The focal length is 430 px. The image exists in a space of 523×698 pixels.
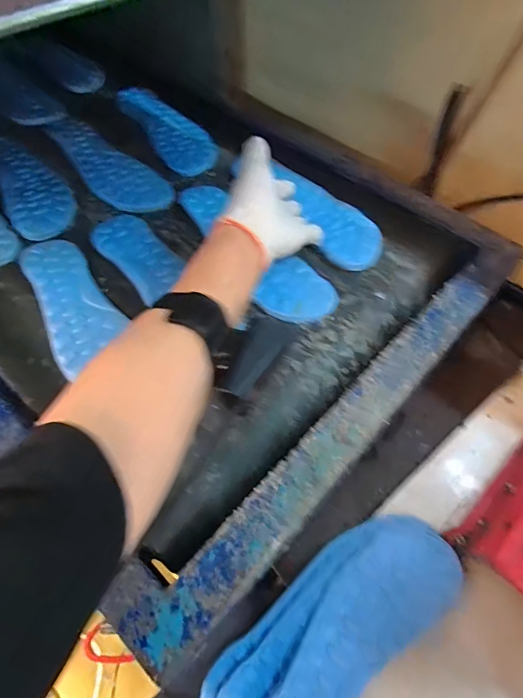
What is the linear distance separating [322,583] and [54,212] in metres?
0.538

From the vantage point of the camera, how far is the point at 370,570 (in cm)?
40.7

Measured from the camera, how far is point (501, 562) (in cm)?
37.3

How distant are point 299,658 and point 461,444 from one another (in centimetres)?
29.1

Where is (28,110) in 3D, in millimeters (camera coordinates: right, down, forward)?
(-368, -377, 682)

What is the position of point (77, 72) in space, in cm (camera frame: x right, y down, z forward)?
(-32.3, -48.6, 75.8)

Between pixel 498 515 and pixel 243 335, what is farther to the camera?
pixel 498 515

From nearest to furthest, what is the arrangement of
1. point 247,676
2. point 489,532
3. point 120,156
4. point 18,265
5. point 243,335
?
1. point 243,335
2. point 247,676
3. point 489,532
4. point 18,265
5. point 120,156

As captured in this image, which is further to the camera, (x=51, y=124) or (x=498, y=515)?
(x=51, y=124)

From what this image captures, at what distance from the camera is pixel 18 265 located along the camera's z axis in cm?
50.9

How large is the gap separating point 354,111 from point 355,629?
2.101ft

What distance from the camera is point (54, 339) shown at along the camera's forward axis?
1.471ft

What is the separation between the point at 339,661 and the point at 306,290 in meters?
0.356

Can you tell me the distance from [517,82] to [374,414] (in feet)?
1.258

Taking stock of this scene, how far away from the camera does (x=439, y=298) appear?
0.493m

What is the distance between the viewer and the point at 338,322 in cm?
47.9

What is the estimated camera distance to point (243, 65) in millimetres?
667

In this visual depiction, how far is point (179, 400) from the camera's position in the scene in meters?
0.280

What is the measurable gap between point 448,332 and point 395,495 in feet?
0.625

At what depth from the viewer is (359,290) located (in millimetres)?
501

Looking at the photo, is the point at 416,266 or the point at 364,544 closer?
the point at 364,544

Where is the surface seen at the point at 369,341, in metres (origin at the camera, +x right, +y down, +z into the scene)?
(0.119, -0.009, 0.475)

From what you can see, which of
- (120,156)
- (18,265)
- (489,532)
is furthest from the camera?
(120,156)
